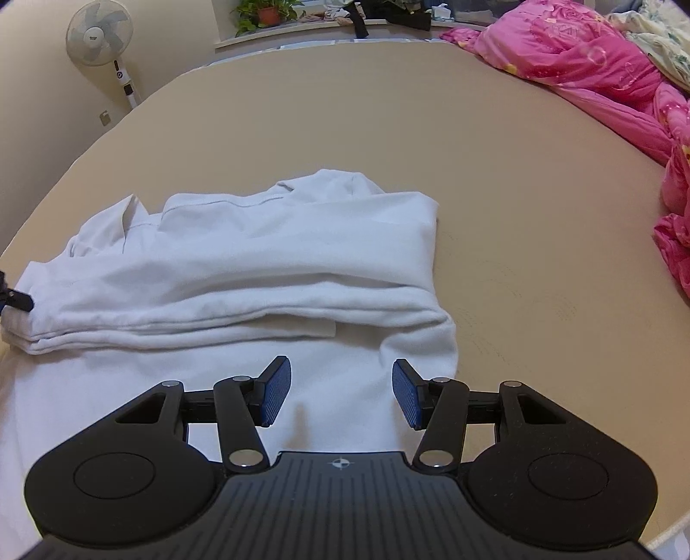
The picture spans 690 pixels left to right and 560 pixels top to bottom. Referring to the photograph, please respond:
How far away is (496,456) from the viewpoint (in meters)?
0.055

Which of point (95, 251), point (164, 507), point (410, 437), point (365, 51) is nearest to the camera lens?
point (164, 507)

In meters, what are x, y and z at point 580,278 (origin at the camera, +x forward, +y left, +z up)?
(0.249, -0.230, 0.011)

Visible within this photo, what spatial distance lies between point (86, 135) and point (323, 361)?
2149 millimetres

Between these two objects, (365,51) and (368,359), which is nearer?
(368,359)

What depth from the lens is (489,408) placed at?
8.8 centimetres

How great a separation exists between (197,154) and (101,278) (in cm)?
29.9

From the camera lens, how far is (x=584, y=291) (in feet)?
0.786

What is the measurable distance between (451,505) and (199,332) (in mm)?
218

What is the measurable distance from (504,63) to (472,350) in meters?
0.953

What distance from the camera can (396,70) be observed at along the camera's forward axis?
2.249ft

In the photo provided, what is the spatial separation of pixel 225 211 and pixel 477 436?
0.295 meters

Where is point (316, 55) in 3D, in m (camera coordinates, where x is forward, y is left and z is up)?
(0.882, 0.083, 0.792)

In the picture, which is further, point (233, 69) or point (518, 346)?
point (233, 69)

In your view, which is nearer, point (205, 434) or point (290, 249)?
point (205, 434)

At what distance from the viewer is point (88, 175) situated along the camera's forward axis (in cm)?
51.7

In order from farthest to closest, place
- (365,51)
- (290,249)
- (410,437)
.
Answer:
(365,51) > (290,249) > (410,437)

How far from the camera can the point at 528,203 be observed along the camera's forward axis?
0.320m

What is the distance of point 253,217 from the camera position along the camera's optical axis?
0.997ft

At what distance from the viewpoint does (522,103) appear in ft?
1.765

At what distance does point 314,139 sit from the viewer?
1.435 ft

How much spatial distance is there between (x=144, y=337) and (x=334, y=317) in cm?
15.7

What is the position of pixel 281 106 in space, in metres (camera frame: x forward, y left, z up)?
(0.554, 0.116, 0.359)
